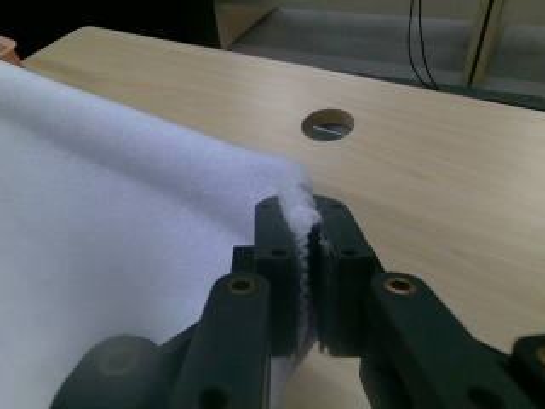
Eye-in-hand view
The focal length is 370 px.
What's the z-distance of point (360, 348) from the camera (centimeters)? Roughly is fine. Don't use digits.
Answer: eight centimetres
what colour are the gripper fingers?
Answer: dark, close to black
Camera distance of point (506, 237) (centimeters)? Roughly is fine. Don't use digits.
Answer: twenty-four centimetres
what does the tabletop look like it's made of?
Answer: It looks like light wood or a wood-effect laminate.
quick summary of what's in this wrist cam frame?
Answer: A dark gripper is pinching the edge of a white cloth over a light wood-look table with a round hole in it.
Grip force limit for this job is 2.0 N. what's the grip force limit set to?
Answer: 2.0 N
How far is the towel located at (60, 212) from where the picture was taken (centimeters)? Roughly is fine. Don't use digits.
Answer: eighteen centimetres
